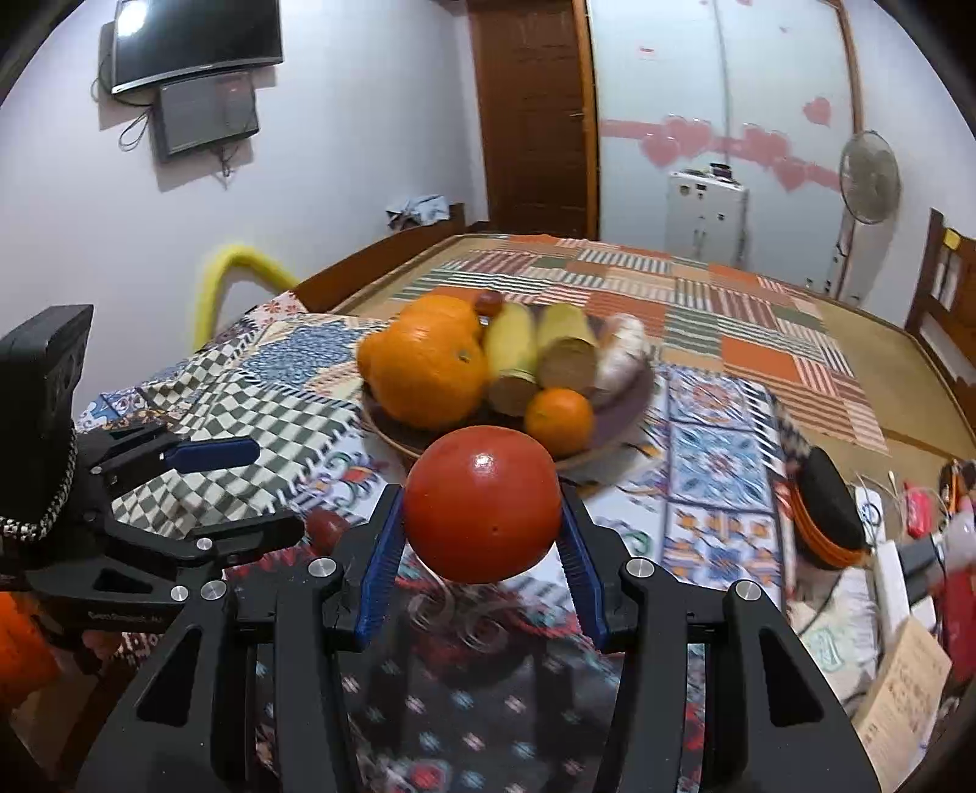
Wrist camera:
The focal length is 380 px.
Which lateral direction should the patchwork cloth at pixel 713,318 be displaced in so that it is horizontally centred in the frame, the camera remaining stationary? Left
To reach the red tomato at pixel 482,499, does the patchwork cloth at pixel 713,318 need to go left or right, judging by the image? Left
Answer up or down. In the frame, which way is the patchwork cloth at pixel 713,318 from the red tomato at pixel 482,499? Up
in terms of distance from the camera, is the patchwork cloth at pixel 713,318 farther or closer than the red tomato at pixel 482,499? Farther
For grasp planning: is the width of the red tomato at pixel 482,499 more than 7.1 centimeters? No
